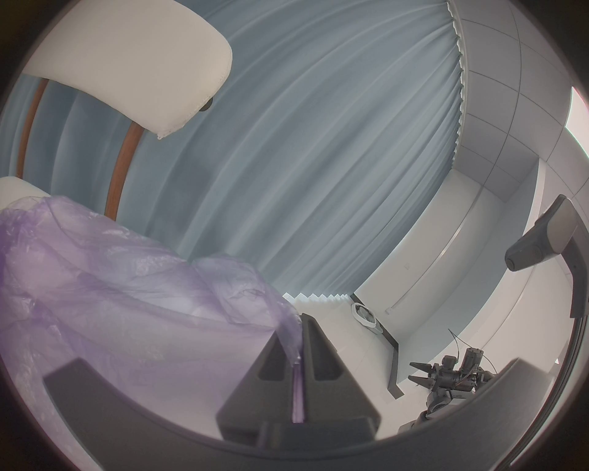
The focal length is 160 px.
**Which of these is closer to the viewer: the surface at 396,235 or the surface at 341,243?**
The surface at 341,243.

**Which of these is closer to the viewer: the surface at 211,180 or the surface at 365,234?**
The surface at 211,180.

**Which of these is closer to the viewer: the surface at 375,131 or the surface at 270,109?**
The surface at 270,109.

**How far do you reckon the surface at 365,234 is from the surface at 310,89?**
101 centimeters.

